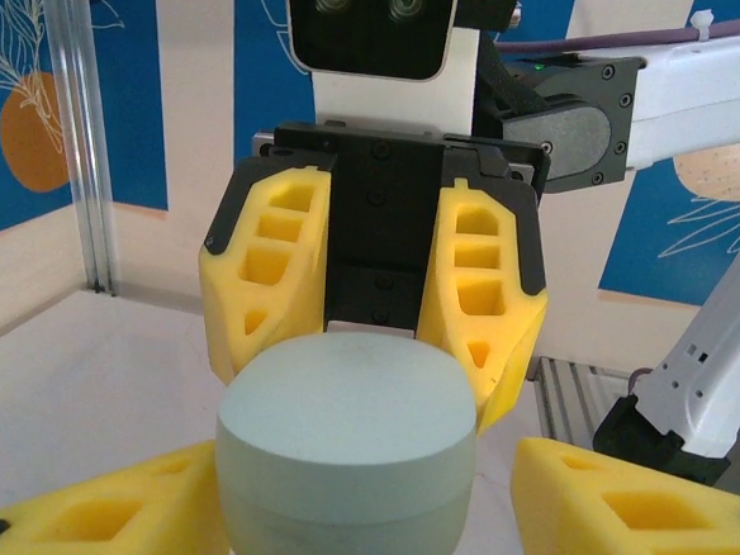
So how far away from us is point <603, 309> in this picture? Answer in cm. Number only.
70.6
What's the distance from my viewpoint to point <266, 183>? Answer in cm. Number only.
13.0
Does point <227, 133> lie farther from the camera than point <143, 493>? Answer yes or no.
Yes
Depth to point <127, 380>, please. Answer in cm. Number only.
60.2
the depth at point <238, 53>? Answer in cm. Number only.
66.9
What distance separates point <80, 89> from the camera? Answer in cm. Number only.
71.1
